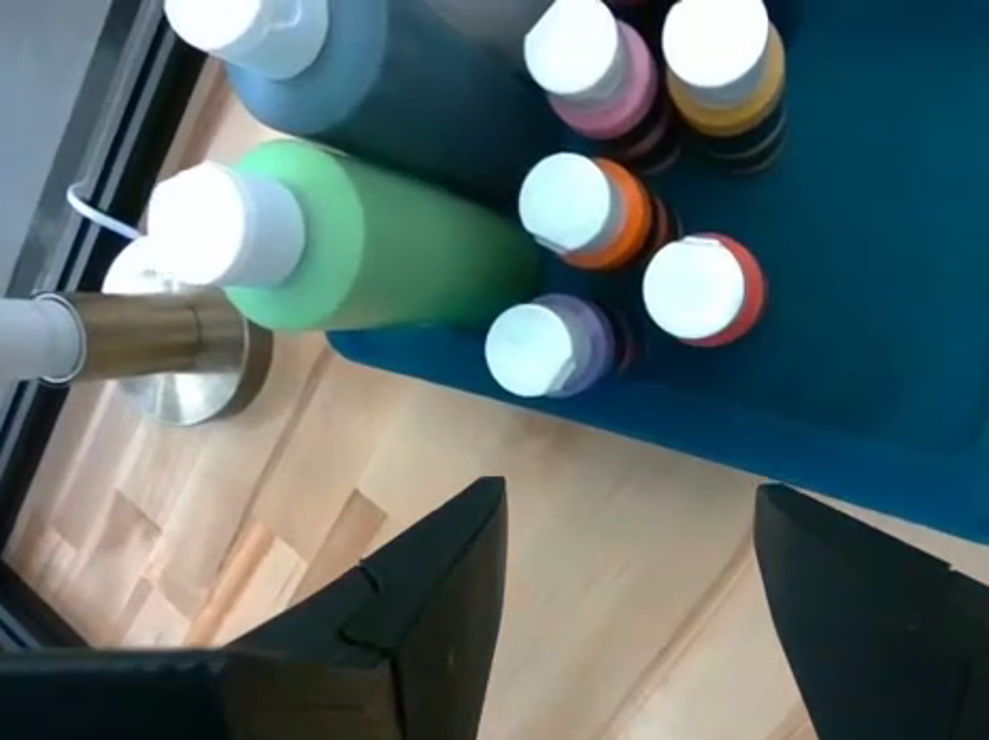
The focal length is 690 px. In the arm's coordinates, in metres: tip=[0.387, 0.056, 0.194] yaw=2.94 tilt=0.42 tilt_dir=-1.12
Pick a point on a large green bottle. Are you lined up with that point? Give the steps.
Large green bottle: pixel (339, 245)
Where the gripper would land: (700, 440)
Gap right in the image ~ -0.082 m
Gap up in the image ~ 0.055 m
Image right, in the arm's axes = (cos(yaw), sin(yaw)) = (cos(2.94), sin(2.94)) = (-0.980, 0.200)
Image up, in the arm's axes = (-sin(yaw), cos(yaw)) = (-0.200, -0.980)
Move = gap right * image right + gap up * image up = -0.082 * (-0.980, 0.200) + 0.055 * (-0.200, -0.980) = (0.069, -0.070) m
Goal = tip + move = (0.387, 0.056) + (0.069, -0.070) = (0.456, -0.014) m
Distance to move = sqrt(0.069**2 + (-0.070)**2) = 0.098 m
Lined up (within 0.02 m)? 0.098 >= 0.02, so no
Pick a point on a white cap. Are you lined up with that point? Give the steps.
White cap: pixel (262, 32)
Where the gripper would land: (700, 440)
Gap right in the image ~ -0.083 m
Gap up in the image ~ 0.096 m
Image right, in the arm's axes = (cos(yaw), sin(yaw)) = (cos(2.94), sin(2.94)) = (-0.980, 0.200)
Image up, in the arm's axes = (-sin(yaw), cos(yaw)) = (-0.200, -0.980)
Move = gap right * image right + gap up * image up = -0.083 * (-0.980, 0.200) + 0.096 * (-0.200, -0.980) = (0.062, -0.111) m
Goal = tip + move = (0.387, 0.056) + (0.062, -0.111) = (0.449, -0.055) m
Distance to move = sqrt(0.062**2 + (-0.111)**2) = 0.127 m
Lined up (within 0.02 m)? 0.127 >= 0.02, so no
